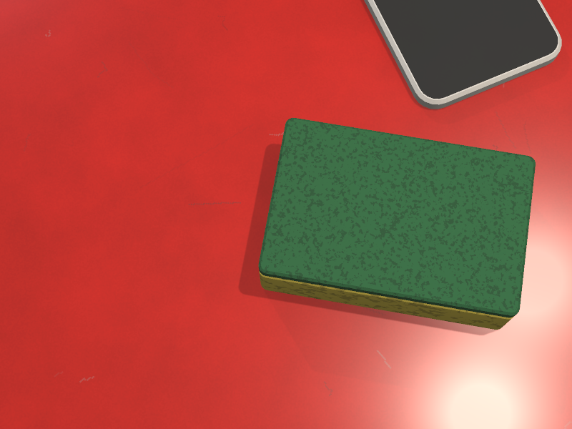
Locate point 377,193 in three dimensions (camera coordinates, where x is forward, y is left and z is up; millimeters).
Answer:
(386, -36, 8)

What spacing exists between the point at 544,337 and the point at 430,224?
7.0 cm

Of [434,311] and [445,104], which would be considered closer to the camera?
[434,311]

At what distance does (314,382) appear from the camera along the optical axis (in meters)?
0.40

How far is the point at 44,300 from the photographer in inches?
16.00

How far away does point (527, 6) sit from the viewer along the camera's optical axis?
436 millimetres

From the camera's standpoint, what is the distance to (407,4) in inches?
17.20

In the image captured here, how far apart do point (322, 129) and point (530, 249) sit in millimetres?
102

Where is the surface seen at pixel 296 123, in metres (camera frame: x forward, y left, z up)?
(0.395, -0.004, 0.037)

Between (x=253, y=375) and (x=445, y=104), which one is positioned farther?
(x=445, y=104)

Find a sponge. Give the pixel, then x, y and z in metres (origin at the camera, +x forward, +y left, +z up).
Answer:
[398,224], at (0.382, -0.044, -0.004)

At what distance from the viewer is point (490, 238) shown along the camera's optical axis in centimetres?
38.0

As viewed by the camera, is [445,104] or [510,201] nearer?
[510,201]

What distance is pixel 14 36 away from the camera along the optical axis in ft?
1.45

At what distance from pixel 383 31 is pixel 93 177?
143mm

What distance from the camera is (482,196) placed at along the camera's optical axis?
38.5cm

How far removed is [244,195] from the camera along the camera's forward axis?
0.42 metres

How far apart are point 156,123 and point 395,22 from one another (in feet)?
0.38
